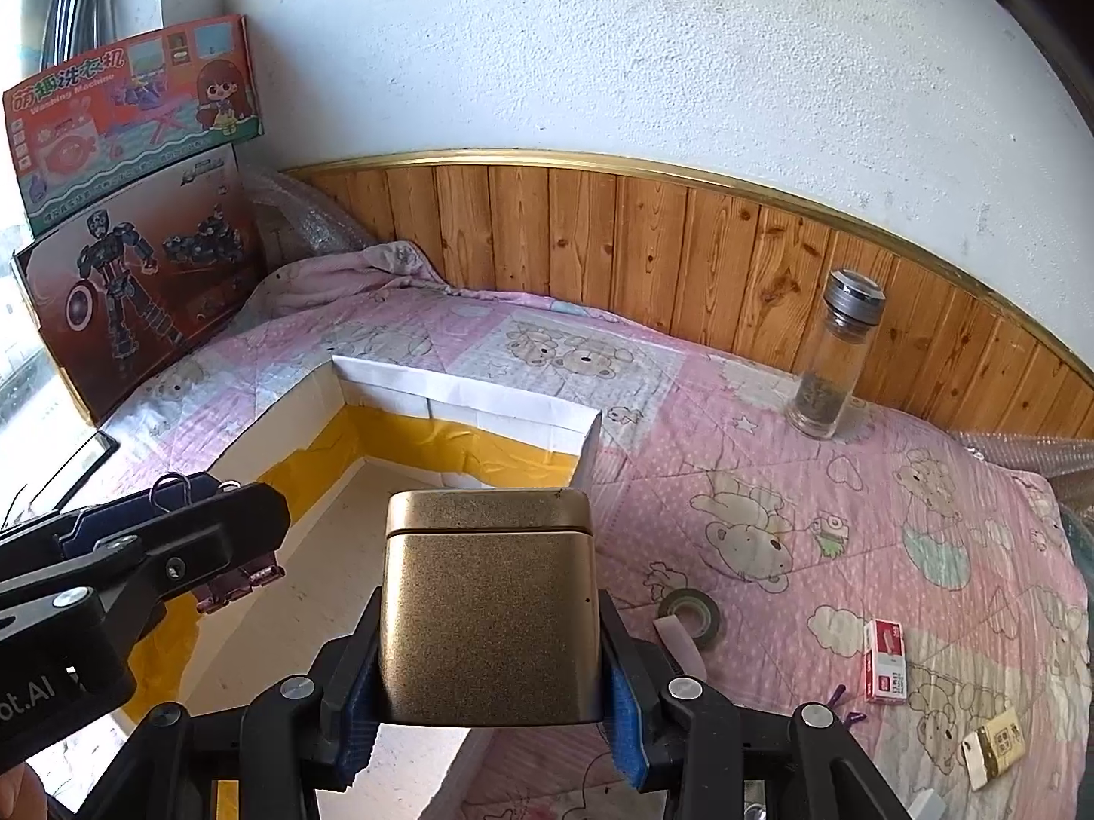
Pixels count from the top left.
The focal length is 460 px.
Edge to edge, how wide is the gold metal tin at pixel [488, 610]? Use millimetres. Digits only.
45
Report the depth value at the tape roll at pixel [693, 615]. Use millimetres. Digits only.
304
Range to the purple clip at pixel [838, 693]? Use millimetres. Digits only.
233
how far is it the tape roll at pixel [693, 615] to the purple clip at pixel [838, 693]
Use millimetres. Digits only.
133
